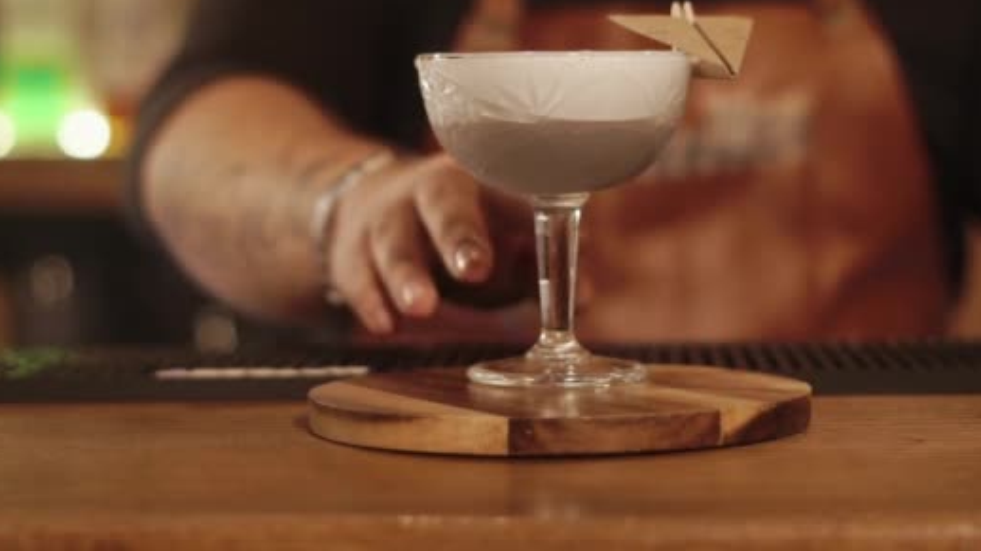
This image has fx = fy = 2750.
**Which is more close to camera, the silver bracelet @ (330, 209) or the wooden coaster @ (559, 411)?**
The wooden coaster

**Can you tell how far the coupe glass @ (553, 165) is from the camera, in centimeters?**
106.8 centimeters

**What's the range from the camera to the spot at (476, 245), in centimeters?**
114.5 centimeters

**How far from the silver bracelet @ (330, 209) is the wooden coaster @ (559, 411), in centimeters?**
38.4 centimeters

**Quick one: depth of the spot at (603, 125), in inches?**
41.3 inches

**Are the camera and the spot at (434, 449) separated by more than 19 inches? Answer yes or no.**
Yes

